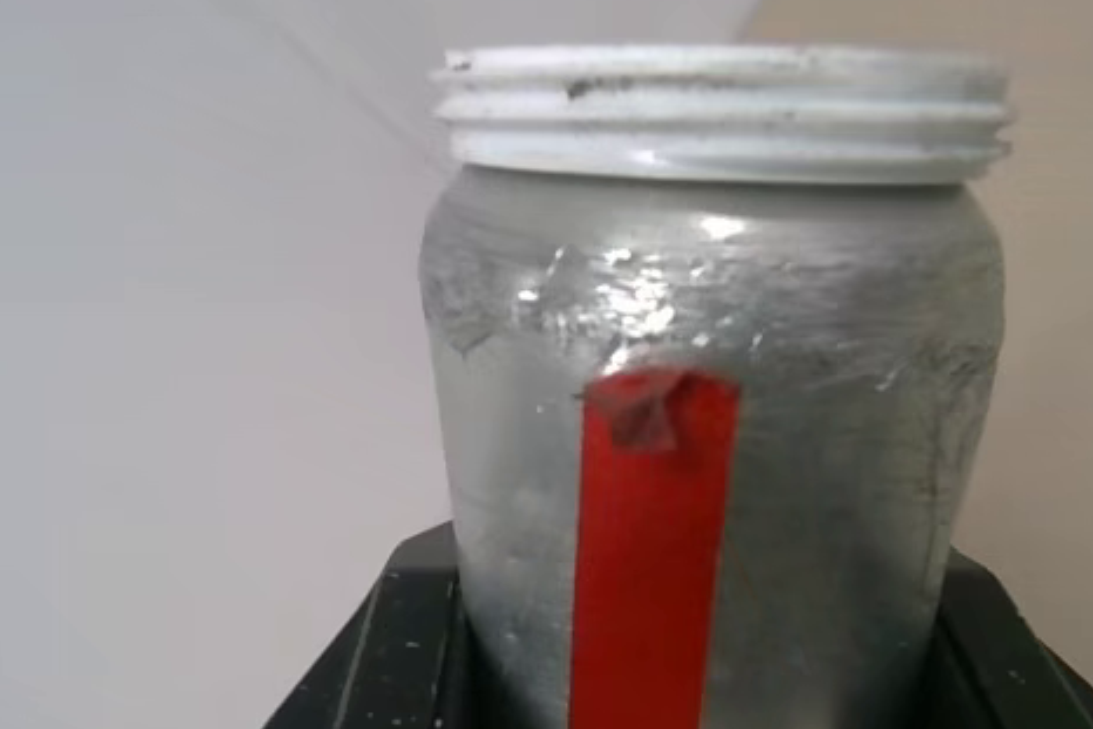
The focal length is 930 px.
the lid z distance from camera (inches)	2
